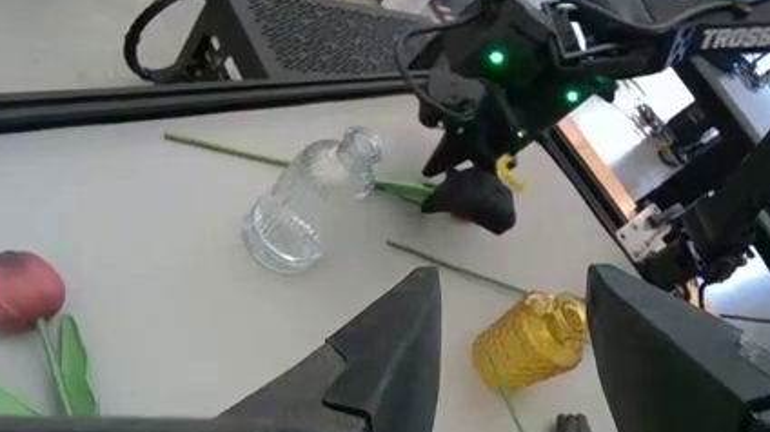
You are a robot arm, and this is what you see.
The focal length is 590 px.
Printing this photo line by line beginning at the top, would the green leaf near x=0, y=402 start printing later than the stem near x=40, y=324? yes
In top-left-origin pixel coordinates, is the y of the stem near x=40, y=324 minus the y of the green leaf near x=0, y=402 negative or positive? negative
